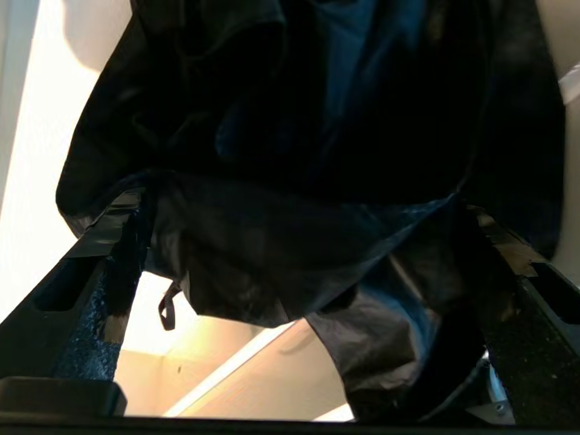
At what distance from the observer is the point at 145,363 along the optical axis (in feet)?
1.297

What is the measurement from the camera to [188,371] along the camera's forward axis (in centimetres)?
36.7

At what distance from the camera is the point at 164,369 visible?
399 millimetres

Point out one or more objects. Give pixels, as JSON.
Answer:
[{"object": "bunched fabric", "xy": [299, 121]}]

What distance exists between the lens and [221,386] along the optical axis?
326 mm

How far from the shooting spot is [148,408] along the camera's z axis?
38.0 centimetres

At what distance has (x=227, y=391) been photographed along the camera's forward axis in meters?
0.316

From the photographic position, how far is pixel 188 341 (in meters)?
0.381
